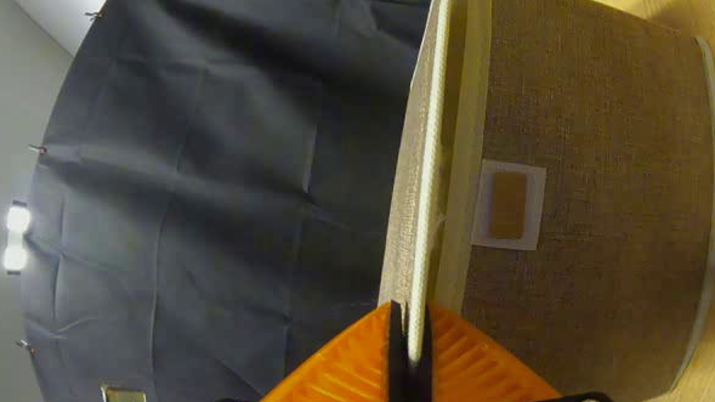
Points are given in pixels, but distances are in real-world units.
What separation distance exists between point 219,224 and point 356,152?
0.390 m

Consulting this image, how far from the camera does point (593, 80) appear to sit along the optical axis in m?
0.151

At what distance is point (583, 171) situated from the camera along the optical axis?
0.152 metres

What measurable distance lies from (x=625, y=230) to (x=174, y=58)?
1.205 m

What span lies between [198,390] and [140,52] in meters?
1.119

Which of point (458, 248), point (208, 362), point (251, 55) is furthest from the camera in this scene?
point (251, 55)

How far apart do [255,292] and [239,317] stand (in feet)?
0.284

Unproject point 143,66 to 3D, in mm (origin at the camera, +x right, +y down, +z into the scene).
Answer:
(-673, -435, 1032)

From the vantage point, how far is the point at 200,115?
987mm

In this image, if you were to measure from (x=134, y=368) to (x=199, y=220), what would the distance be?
0.543 m

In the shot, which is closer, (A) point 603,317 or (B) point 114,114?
(A) point 603,317

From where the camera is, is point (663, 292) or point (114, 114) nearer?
point (663, 292)

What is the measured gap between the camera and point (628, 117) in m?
0.152

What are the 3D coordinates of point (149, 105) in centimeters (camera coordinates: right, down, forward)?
(-60.6, -28.5, 100.5)

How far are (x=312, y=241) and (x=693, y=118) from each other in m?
0.824

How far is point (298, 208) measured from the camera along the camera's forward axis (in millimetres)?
928

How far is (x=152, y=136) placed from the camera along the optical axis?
0.985 m

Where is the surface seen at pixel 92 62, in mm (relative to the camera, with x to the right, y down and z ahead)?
(-920, -475, 1052)

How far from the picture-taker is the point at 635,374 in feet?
0.517

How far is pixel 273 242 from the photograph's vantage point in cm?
91.6

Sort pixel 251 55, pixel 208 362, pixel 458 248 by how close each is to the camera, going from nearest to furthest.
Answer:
pixel 458 248 → pixel 208 362 → pixel 251 55

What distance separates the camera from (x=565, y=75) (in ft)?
0.491

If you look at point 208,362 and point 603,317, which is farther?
point 208,362
